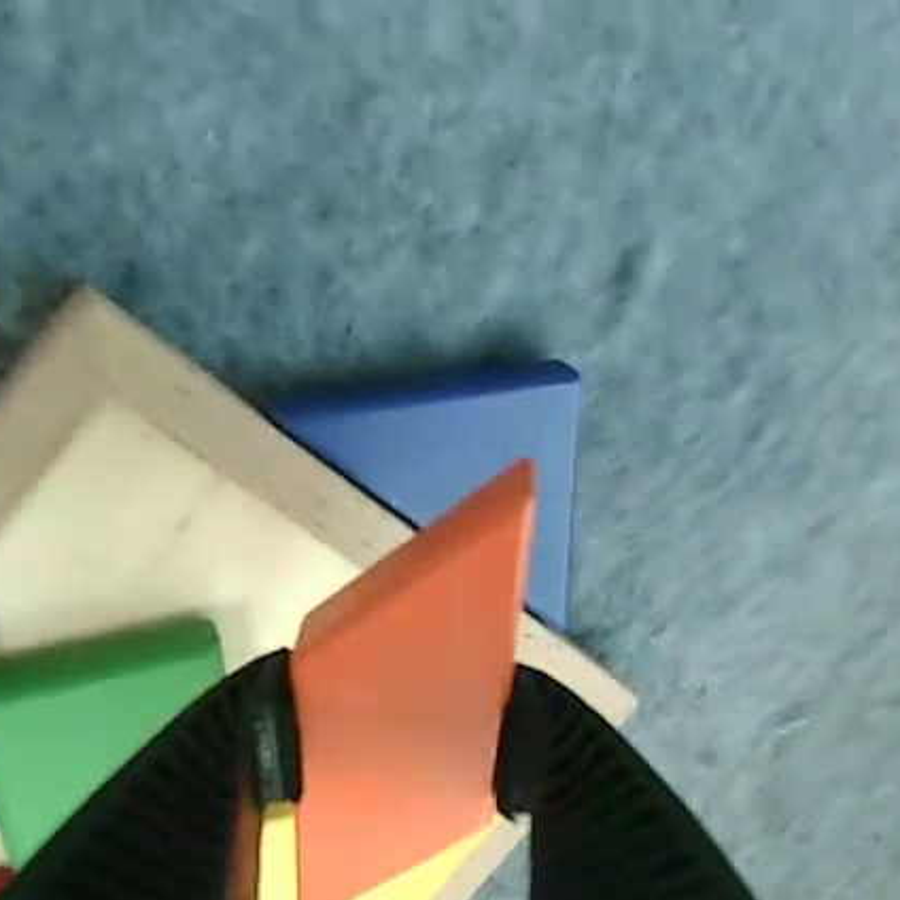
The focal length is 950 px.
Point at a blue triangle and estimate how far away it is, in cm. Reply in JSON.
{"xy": [419, 444], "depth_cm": 13.9}
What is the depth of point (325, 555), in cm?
14.4
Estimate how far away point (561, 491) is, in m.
0.153
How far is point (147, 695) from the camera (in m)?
0.136
